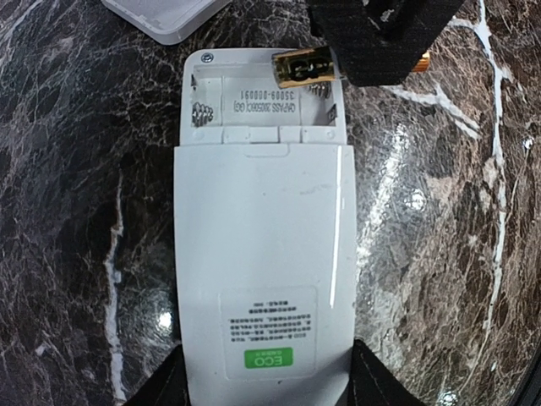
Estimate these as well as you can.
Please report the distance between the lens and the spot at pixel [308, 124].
I'd say 0.092 m.
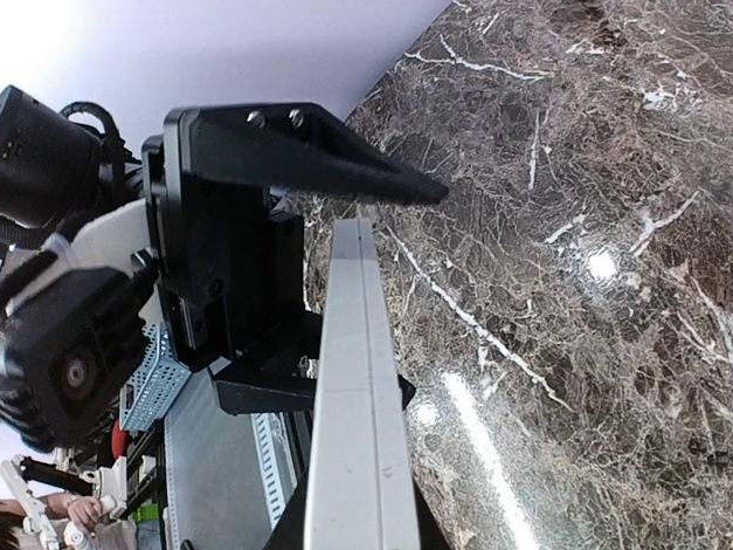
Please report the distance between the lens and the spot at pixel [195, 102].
I'd say 0.552 m.
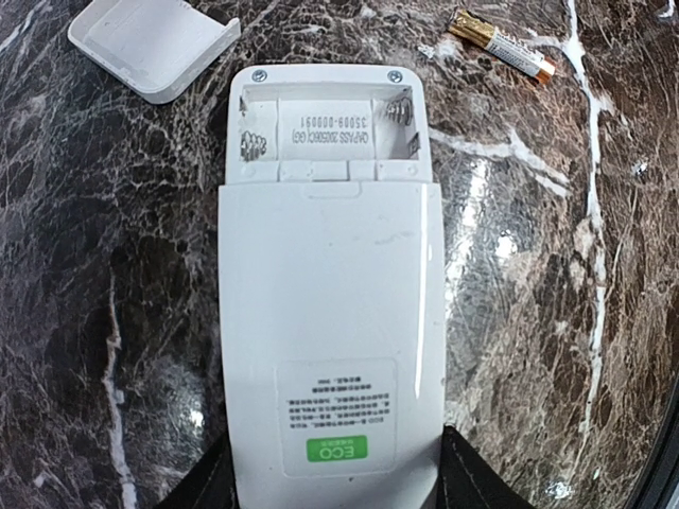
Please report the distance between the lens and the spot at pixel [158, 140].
I'd say 0.098 m.
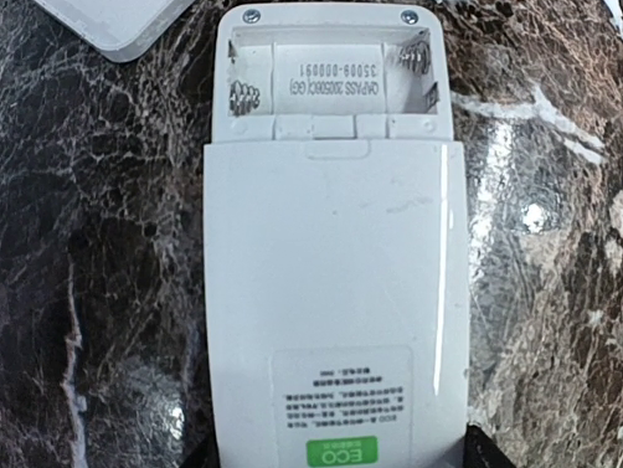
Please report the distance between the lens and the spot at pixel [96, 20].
I'd say 0.098 m.
